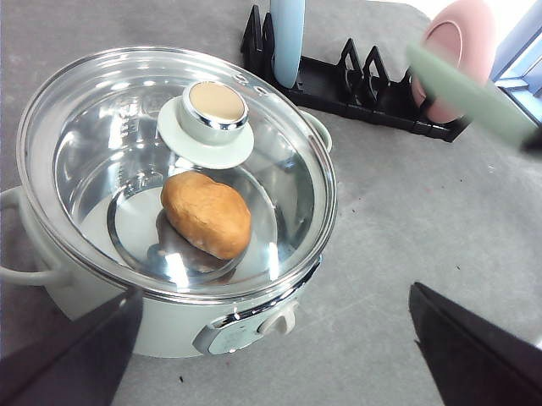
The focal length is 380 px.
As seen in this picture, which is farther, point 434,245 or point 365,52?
point 365,52

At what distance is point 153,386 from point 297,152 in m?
0.245

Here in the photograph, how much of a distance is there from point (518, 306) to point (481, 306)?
0.228 ft

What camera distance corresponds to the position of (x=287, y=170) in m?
0.387

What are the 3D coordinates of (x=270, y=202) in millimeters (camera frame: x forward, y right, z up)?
(421, -12, 0)

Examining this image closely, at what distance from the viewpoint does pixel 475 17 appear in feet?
1.859

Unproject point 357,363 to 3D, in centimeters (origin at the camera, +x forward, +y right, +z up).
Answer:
(40.6, 8.0, -16.9)

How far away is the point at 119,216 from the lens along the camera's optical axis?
1.189 ft

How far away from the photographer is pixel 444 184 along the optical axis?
644 millimetres

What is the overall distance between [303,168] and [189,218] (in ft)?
0.389

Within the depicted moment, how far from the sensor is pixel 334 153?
59.2cm

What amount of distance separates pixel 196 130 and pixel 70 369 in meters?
0.194

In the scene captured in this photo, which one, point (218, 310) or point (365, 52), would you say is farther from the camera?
point (365, 52)

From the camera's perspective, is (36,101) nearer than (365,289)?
Yes

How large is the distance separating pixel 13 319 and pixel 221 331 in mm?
190

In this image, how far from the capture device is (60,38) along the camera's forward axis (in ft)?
1.735

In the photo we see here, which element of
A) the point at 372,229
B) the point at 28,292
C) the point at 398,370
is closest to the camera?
the point at 28,292

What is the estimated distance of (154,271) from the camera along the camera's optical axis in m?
0.349

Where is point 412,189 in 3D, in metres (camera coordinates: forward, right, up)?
(0.609, 0.207, 0.021)

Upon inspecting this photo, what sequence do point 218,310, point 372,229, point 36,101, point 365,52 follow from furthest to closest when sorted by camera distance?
point 365,52 > point 372,229 > point 36,101 > point 218,310

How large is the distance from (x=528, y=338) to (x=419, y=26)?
0.808 meters

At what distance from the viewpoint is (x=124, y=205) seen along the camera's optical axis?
0.370m

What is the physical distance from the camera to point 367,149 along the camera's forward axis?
628mm
